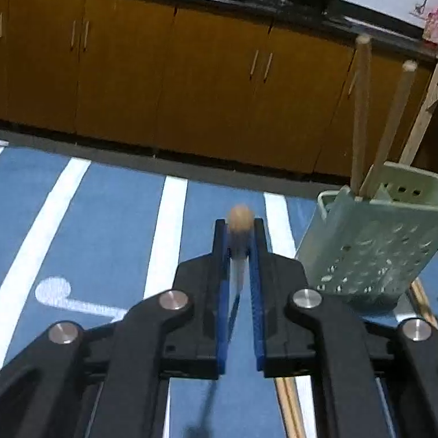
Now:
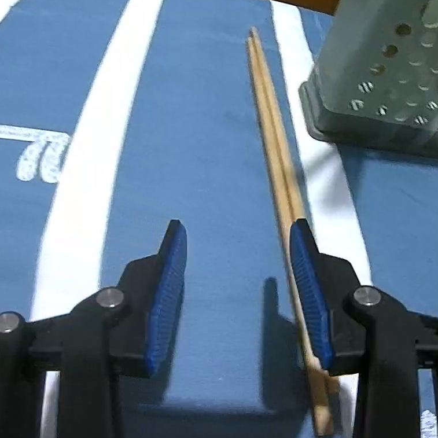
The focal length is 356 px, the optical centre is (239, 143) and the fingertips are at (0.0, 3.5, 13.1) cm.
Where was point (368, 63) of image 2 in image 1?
[326, 266]
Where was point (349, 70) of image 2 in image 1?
[314, 269]
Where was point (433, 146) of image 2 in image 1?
[380, 302]
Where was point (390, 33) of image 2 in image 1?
[340, 250]
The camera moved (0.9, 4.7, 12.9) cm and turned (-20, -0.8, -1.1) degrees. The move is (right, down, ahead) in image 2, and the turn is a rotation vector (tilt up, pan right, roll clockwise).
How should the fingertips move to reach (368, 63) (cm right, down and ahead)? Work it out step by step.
Match in image 1: (326, 266)
Lens distortion: too large to triangulate
Estimated depth ≈ 18.5 cm
Right of the camera ≈ 7.2 cm
Down from the camera ≈ -4.4 cm
From the fingertips = (right, down, depth) - fingertips = (7.2, -4.4, 18.5) - (0.0, 3.5, 13.1) = (7.2, -7.9, 5.4) cm
If I closed now, would that point be between the fingertips? no
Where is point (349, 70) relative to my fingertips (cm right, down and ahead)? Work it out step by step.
Match in image 1: (314, 269)
Lens distortion: too large to triangulate
Estimated depth ≈ 19.3 cm
Right of the camera ≈ 6.2 cm
Down from the camera ≈ -4.2 cm
From the fingertips = (right, down, depth) - fingertips = (6.2, -4.2, 19.3) - (0.0, 3.5, 13.1) = (6.2, -7.7, 6.2) cm
If I closed now, would that point be between the fingertips? no
